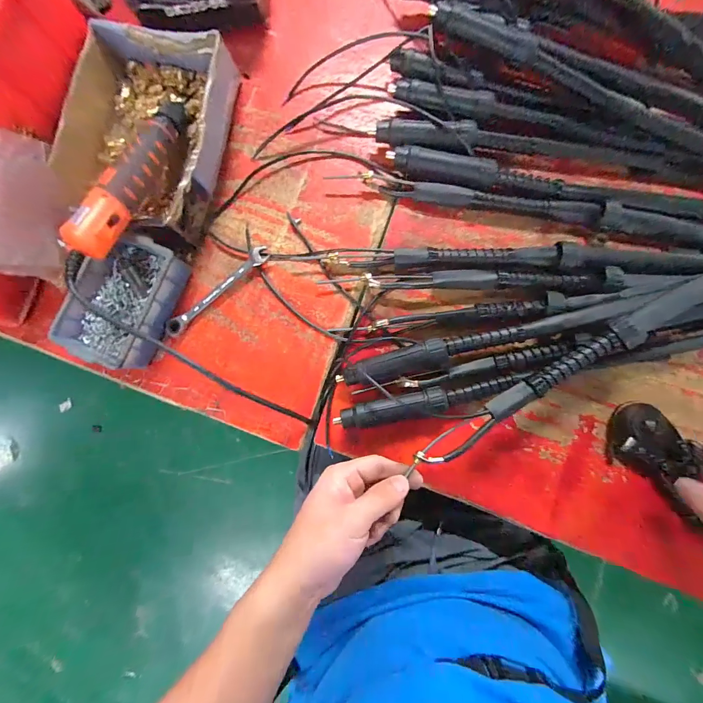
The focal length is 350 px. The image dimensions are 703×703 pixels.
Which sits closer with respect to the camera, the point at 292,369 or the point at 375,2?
the point at 292,369

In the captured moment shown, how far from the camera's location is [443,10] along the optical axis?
375mm

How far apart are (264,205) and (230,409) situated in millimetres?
254

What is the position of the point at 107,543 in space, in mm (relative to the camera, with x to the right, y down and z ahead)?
(-1147, 904, 1647)

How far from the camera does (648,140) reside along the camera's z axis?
1.218 ft

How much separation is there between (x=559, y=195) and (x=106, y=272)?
525 mm

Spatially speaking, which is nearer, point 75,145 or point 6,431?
point 75,145

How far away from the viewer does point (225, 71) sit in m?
0.417

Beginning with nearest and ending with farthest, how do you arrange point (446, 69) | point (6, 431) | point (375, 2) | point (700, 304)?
point (700, 304)
point (446, 69)
point (375, 2)
point (6, 431)

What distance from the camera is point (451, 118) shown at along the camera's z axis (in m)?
0.396

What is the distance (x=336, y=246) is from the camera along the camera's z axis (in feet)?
1.373

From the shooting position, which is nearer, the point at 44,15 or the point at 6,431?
the point at 44,15

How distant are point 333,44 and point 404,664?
2.447 feet

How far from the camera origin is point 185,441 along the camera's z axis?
129.9cm

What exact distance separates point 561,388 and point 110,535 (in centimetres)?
209.1

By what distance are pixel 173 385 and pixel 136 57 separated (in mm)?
417

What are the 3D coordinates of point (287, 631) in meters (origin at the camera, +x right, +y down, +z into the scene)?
(-0.051, 0.223, 0.279)

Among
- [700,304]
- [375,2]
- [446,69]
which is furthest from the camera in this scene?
[375,2]

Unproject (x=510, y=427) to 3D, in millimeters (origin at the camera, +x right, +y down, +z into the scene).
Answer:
(170, 82, 373)

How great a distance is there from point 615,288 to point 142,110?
2.015 feet

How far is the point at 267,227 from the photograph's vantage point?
434 millimetres

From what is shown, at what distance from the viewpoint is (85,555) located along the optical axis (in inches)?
60.68

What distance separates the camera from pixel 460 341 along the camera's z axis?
36.0cm
